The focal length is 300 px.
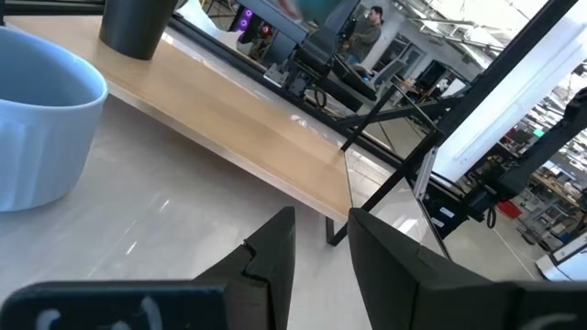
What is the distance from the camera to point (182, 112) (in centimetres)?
32.1

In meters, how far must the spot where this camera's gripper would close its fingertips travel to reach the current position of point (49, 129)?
0.160

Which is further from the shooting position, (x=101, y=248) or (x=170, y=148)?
(x=170, y=148)

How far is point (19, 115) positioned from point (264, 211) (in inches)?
8.55

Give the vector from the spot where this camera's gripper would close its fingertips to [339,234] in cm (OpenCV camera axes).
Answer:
(4.1, 5.9, 23.9)

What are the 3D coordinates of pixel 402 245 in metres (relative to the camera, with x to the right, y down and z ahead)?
(0.027, 0.019, 0.074)

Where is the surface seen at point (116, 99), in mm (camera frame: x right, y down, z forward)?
(-199, -76, 326)

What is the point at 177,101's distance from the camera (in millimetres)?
334

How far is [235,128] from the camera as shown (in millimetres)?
361

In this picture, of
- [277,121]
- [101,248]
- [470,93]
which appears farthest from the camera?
[470,93]

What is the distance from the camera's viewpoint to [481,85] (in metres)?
0.643

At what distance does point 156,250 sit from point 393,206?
413 mm

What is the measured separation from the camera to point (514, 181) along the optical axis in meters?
0.732

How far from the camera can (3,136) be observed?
151 millimetres

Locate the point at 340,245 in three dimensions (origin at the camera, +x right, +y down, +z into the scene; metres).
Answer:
(0.053, 0.093, 0.355)

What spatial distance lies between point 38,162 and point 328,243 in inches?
10.77

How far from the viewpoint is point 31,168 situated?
0.570 feet

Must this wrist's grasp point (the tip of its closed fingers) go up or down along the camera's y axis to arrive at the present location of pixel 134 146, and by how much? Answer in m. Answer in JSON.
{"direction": "up", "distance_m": 0.040}

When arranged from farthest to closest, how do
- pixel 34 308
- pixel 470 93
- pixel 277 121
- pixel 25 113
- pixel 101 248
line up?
pixel 470 93, pixel 277 121, pixel 101 248, pixel 25 113, pixel 34 308

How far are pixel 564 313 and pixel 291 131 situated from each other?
16.91 inches

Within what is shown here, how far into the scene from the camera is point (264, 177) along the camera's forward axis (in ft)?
1.060

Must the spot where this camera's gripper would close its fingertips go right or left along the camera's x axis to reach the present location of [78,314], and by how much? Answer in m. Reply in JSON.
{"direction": "left", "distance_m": 0.036}

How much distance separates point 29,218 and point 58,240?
23mm

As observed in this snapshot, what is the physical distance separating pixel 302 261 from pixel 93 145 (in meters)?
0.220

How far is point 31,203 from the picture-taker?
0.628 feet

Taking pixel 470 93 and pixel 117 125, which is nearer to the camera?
pixel 117 125

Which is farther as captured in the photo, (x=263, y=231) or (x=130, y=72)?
(x=130, y=72)
